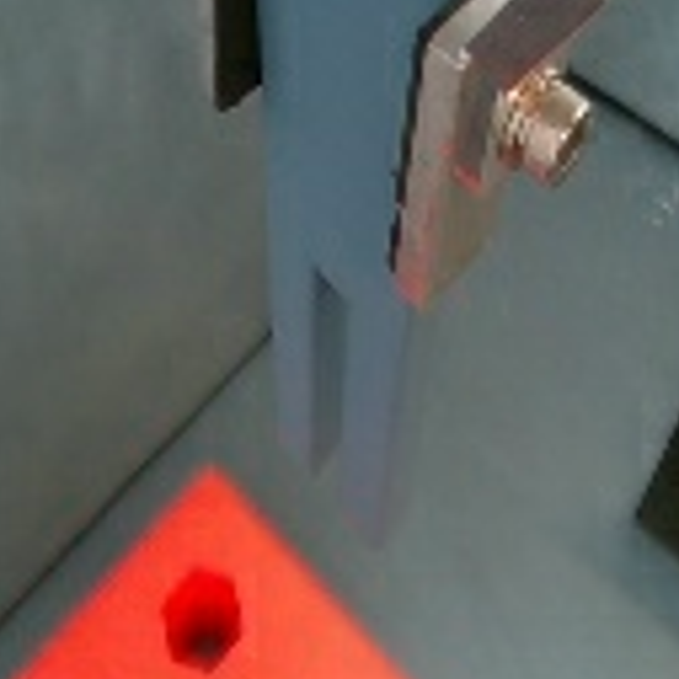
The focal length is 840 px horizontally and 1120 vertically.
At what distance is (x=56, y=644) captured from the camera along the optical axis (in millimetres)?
358

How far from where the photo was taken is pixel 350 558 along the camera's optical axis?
443mm

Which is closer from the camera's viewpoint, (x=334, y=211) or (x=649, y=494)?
(x=334, y=211)

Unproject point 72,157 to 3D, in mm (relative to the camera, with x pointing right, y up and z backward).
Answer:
(-141, 72, -433)

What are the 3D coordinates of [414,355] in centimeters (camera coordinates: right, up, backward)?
(1.6, -0.2, -17.8)

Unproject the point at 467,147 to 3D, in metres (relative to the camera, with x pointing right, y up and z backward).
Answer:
(0.018, 0.020, -0.118)

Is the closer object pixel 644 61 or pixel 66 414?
pixel 66 414

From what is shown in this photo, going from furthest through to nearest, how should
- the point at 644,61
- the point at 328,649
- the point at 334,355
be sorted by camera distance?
the point at 644,61 > the point at 328,649 > the point at 334,355

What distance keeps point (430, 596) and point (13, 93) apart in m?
0.288

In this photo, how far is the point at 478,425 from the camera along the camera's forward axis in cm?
48.8

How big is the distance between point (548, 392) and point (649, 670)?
5.14 inches

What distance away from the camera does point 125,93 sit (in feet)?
1.480

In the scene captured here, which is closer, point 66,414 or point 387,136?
point 387,136

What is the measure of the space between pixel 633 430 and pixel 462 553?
0.400 feet

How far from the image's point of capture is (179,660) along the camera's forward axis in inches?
15.21

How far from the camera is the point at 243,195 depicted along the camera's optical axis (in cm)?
49.5

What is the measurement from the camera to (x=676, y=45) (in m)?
0.605

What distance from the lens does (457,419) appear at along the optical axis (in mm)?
489

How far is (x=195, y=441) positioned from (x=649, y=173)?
0.351 meters

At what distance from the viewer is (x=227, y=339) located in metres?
0.489

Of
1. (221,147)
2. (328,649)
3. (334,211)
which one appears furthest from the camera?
(221,147)

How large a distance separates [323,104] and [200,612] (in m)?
0.278

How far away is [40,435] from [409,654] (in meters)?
0.204
